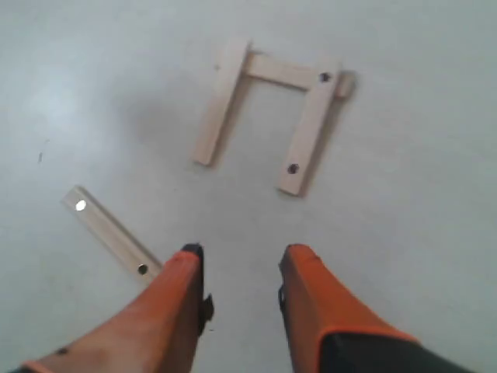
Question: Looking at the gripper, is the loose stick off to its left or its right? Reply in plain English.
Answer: With respect to the fingers, the loose stick is located on the left.

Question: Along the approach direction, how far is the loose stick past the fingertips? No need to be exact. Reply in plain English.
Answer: Along the tool axis, the loose stick sits beyond the tool tip by 167 millimetres.

